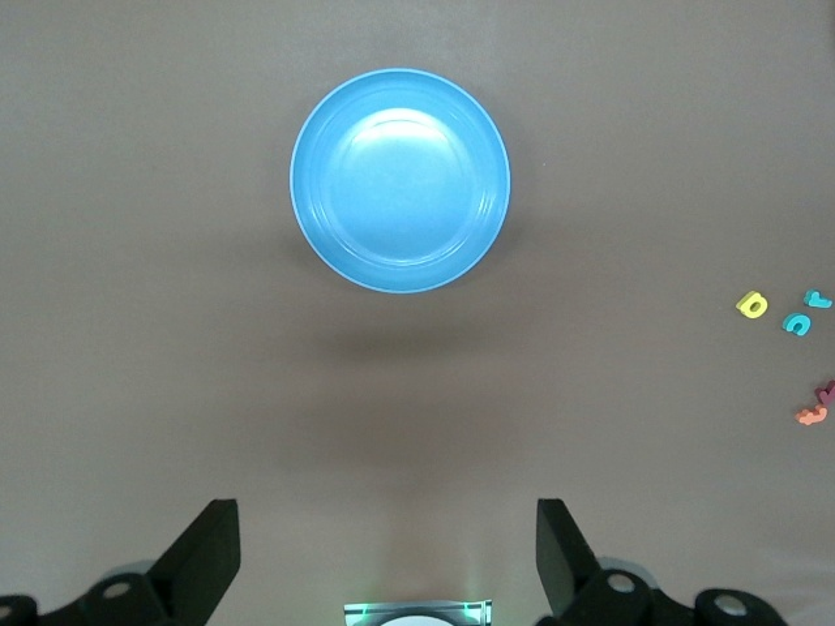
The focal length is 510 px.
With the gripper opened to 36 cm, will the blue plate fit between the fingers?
yes

